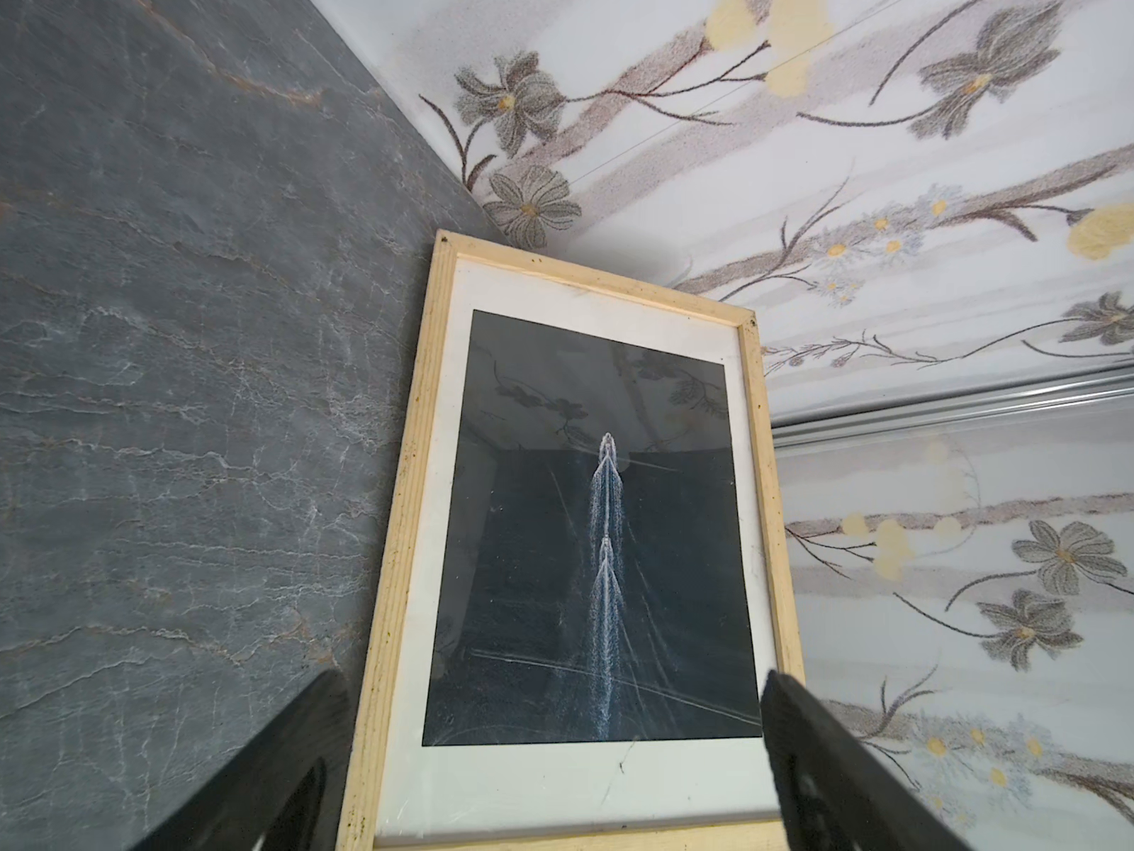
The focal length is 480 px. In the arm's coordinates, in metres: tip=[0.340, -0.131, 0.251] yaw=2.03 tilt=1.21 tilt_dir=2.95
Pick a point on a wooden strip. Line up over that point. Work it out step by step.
Wooden strip: pixel (760, 415)
Spot straight below the gripper: (98, 659)
Error right in the image ≈ 0.358 m
Error up in the image ≈ 0.178 m
Image right, in the arm's axes = (cos(yaw), sin(yaw)) = (cos(2.03), sin(2.03)) = (-0.443, 0.896)
Image up, in the arm's axes = (-sin(yaw), cos(yaw)) = (-0.896, -0.443)
Move = error right * image right + error up * image up = 0.358 * (-0.443, 0.896) + 0.178 * (-0.896, -0.443) = (-0.318, 0.242) m
New position = tip + move = (0.340, -0.131) + (-0.318, 0.242) = (0.022, 0.111) m
Distance to move = sqrt((-0.318)^2 + 0.242^2) = 0.400 m
Lined up before moving (within 0.02 m)? 0.400 >= 0.02, so no
